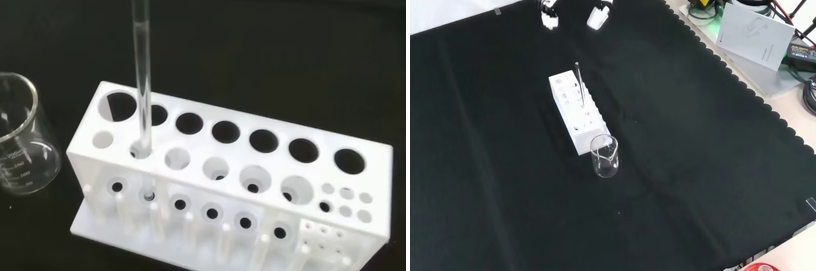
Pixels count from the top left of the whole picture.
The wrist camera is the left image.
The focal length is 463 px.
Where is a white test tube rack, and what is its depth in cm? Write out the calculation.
Location: (239, 188)
Endpoints: (67, 157), (390, 230)
Size in pixels = sqrt((390 - 67)^2 + (230 - 157)^2) = 331 px
Physical size: about 22.7 cm
Distance = focal length * physical size / size in pixels = 463 * 22.7 / 331 = 31.8 cm
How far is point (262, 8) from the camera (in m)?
0.547
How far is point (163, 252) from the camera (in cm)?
37.8
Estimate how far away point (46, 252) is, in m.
0.388
